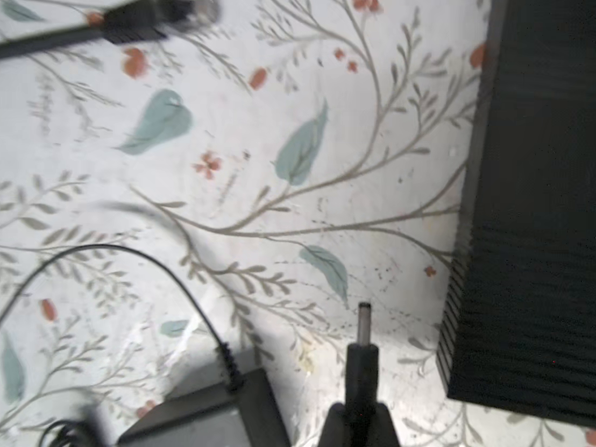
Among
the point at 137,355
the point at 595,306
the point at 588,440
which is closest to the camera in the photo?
the point at 595,306

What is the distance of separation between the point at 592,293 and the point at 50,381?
0.21 m

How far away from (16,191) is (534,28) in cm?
20.8

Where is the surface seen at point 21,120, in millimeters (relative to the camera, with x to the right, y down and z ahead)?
(-114, -41, 176)

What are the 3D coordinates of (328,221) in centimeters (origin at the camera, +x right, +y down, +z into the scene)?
(1.3, -0.1, 14.1)

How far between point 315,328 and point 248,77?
96 millimetres

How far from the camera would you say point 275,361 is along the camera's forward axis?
0.15 meters

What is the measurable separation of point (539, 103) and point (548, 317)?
59mm

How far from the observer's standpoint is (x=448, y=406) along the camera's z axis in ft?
0.43

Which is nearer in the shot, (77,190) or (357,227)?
(357,227)

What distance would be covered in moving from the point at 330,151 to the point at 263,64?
0.136 feet

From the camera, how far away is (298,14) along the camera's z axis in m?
0.14

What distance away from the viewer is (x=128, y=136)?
0.533 ft

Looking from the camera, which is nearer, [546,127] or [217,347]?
[546,127]

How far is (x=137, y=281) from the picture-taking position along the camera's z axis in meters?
0.17

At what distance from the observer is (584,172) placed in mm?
92

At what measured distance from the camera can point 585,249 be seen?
92 millimetres

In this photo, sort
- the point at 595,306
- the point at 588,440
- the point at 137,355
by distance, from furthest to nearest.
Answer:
the point at 137,355 > the point at 588,440 > the point at 595,306

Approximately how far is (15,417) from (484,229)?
0.694 feet

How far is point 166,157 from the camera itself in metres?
0.16

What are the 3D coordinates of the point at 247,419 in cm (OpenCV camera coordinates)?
(-1.6, 6.4, 13.2)

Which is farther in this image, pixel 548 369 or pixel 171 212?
pixel 171 212

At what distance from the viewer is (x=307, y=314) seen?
0.478ft
